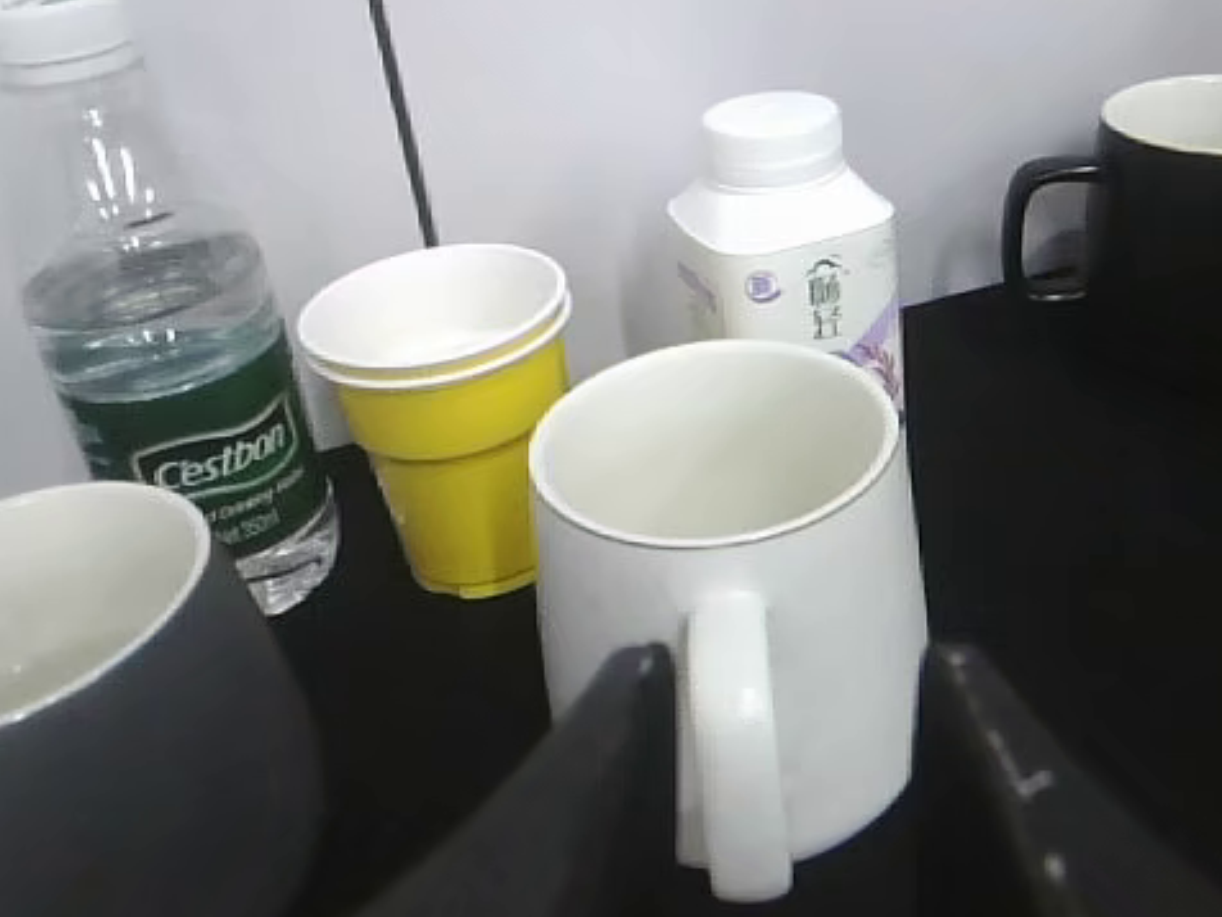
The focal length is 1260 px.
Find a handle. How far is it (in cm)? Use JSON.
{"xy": [727, 653], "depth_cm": 22.5}
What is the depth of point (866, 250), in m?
0.350
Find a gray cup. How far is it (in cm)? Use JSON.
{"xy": [129, 774], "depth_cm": 21.8}
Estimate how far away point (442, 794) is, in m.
0.299
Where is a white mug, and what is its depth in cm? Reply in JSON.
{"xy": [722, 481], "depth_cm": 30.9}
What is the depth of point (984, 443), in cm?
41.2
